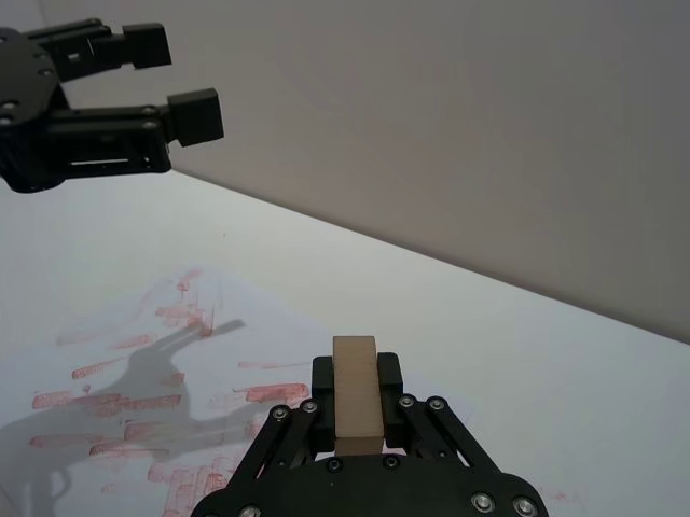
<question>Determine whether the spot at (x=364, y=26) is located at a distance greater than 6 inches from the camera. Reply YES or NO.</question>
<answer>YES</answer>
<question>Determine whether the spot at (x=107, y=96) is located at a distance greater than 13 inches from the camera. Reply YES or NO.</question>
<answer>YES</answer>
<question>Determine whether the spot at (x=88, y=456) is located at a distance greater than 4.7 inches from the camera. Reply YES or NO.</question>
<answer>YES</answer>
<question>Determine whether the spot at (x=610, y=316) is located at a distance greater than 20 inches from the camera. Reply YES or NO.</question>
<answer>NO</answer>
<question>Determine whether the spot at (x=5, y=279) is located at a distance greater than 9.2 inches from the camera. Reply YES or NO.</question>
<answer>YES</answer>
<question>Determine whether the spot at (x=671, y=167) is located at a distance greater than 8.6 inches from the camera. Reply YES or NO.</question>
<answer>YES</answer>
